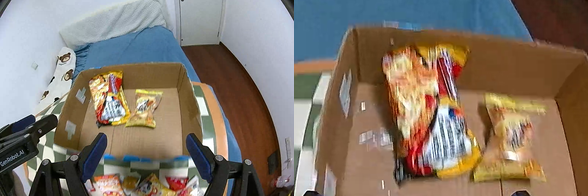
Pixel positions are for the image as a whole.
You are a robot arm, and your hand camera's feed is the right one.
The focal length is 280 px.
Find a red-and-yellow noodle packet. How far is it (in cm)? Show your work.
Position in the image: (432, 114)
Opposite edges: (423, 45), (440, 178)
Apparent span = sqrt((440 - 423)^2 + (178 - 45)^2) = 134 px
Physical span: about 16.2 cm
Depth = focal length * physical span / apparent span = 280 * 16.2 / 134 = 33.9 cm
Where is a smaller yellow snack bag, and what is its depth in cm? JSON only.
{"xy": [512, 139], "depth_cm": 32.6}
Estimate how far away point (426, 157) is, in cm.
31.1
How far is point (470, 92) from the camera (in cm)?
40.3
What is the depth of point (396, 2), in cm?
100.9
